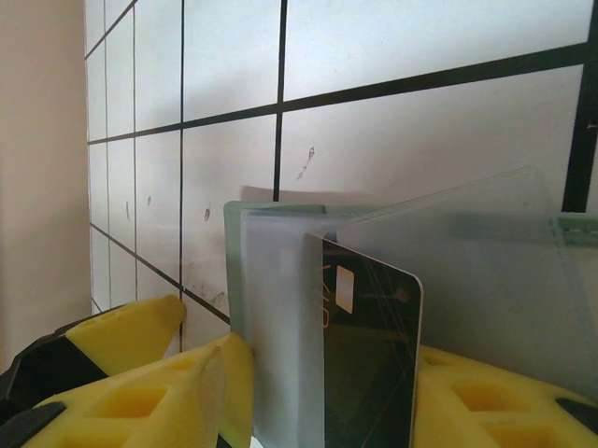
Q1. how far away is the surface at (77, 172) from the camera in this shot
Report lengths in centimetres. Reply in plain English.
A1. Approximately 50.0 centimetres.

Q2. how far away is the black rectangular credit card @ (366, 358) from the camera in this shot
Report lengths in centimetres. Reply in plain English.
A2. Approximately 9.0 centimetres.

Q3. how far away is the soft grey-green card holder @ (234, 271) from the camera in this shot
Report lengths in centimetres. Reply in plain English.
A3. Approximately 15.7 centimetres.

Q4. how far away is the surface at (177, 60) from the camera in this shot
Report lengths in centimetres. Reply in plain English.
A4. Approximately 22.0 centimetres.

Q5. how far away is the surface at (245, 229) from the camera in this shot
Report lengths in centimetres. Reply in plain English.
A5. Approximately 14.3 centimetres.

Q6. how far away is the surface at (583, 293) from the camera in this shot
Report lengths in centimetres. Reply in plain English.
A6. Approximately 7.1 centimetres.

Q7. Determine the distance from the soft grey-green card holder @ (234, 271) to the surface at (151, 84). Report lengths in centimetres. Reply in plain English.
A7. Best guess: 17.6 centimetres.

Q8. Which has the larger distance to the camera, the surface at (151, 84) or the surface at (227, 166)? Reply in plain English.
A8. I'd go with the surface at (151, 84).

